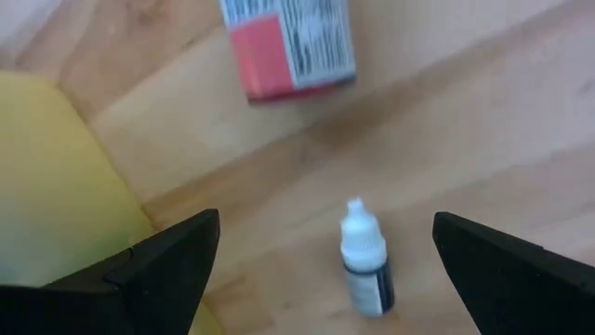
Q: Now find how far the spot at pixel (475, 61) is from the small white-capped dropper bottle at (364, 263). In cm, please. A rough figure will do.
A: Approx. 8 cm.
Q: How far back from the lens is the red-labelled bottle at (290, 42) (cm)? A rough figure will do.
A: Approx. 8 cm.
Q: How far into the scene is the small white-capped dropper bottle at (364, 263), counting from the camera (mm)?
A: Approx. 117 mm.
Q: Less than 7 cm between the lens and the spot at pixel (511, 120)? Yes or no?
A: No.
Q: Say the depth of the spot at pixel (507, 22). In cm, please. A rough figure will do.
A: Approx. 9 cm.
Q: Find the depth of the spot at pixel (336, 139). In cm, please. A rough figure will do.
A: Approx. 12 cm.
